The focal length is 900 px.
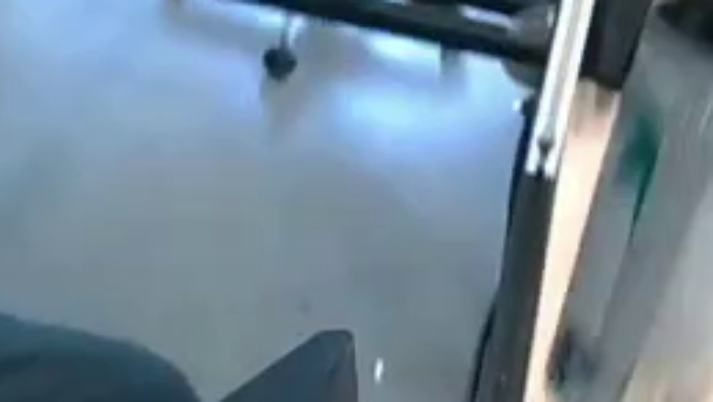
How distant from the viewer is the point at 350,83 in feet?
6.27

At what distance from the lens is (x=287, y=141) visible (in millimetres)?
1784

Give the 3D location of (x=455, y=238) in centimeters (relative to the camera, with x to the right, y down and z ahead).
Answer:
(18.6, 6.8, 162.7)

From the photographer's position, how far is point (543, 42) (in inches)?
24.47

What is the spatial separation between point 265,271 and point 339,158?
30.9 cm

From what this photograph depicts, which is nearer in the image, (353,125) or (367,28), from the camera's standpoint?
(367,28)

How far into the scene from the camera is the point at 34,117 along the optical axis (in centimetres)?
179.9

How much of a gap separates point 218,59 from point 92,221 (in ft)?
1.62

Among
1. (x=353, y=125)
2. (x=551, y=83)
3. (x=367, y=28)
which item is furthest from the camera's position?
(x=353, y=125)

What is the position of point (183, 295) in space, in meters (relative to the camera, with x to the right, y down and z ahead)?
(-0.276, 0.156, 1.522)

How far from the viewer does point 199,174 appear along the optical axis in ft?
5.62

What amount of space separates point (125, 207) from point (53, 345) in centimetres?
90.2

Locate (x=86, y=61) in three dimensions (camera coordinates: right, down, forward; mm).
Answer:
(-538, -283, 1924)

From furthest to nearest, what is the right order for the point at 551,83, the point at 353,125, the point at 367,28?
the point at 353,125 > the point at 367,28 > the point at 551,83

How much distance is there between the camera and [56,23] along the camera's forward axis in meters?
2.00

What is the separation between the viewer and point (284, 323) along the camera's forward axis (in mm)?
1487

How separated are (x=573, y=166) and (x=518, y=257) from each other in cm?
9.2

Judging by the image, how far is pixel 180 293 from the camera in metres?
1.52

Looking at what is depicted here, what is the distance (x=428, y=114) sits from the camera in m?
1.86

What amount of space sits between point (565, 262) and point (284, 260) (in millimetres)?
1090

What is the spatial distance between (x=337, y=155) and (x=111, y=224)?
429 mm

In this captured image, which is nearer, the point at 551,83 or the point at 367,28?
the point at 551,83
